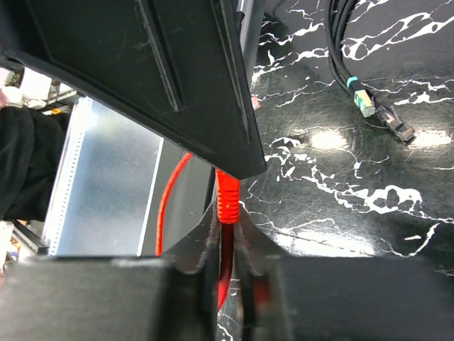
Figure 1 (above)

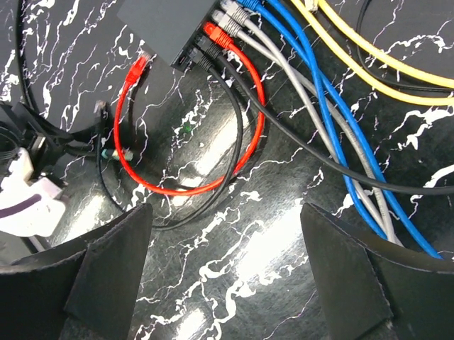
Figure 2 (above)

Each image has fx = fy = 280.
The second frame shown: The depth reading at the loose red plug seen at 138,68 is 33 cm.
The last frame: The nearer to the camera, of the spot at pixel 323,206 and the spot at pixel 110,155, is the spot at pixel 323,206.
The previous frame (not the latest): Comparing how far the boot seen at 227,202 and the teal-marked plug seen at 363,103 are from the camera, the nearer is the boot.
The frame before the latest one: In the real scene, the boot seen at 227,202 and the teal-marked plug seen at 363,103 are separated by 19 cm, point to point.
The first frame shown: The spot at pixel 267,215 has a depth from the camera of 32 cm.
